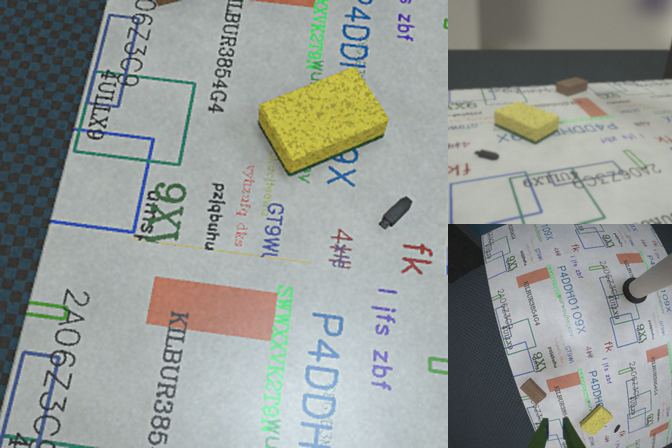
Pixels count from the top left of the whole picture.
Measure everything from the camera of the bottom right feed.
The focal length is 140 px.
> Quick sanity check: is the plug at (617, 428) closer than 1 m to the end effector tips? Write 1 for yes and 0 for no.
1
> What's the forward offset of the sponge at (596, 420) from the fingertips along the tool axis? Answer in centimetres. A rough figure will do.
About 30 cm along the axis.
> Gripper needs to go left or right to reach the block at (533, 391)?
Left for the block at (533, 391).
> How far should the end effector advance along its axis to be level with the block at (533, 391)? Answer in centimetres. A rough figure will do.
30 cm ahead.
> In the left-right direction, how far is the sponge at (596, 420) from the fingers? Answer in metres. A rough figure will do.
Close to 0.14 m to the right.
